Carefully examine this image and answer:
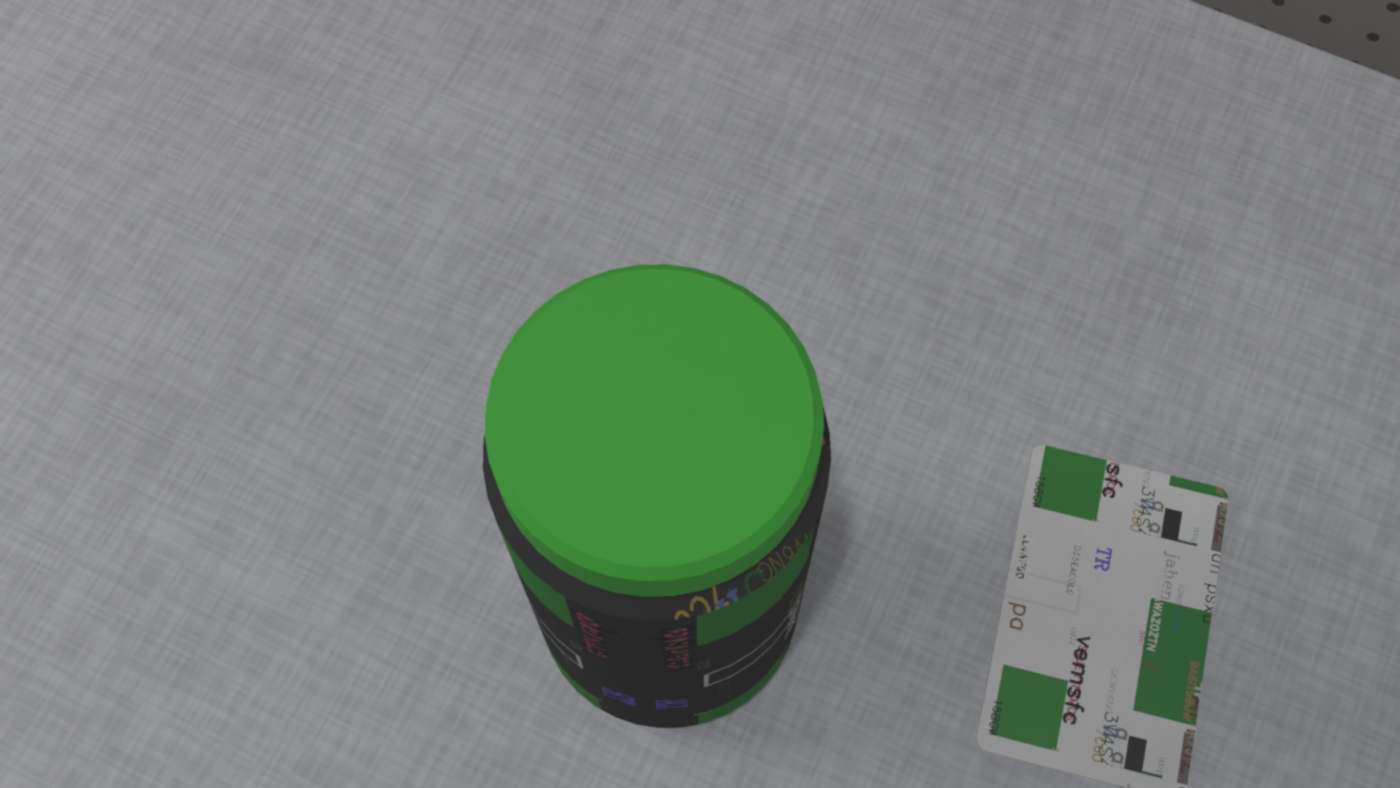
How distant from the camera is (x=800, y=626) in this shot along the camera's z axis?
41.8 centimetres

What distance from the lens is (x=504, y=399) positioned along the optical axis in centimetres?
28.9

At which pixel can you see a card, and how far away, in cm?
(1105, 621), 41.7 cm

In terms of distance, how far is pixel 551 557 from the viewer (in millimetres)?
287

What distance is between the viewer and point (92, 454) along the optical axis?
1.430ft

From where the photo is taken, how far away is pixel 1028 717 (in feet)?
1.338

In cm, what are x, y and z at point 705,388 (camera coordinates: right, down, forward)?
(0.1, -0.1, 29.0)

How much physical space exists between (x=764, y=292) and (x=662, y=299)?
0.523 feet

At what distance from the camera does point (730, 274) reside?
0.456 metres

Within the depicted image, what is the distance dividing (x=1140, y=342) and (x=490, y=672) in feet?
0.664

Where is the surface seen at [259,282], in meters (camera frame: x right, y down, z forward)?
(-0.127, -0.032, 0.455)

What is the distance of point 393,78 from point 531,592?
0.215 meters

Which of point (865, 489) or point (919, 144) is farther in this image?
point (919, 144)

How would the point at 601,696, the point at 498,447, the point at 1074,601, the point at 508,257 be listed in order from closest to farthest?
1. the point at 498,447
2. the point at 601,696
3. the point at 1074,601
4. the point at 508,257

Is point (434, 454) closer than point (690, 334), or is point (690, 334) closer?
point (690, 334)

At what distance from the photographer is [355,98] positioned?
0.478 metres

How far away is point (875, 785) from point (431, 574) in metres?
0.129

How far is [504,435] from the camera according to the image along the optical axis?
0.287 m
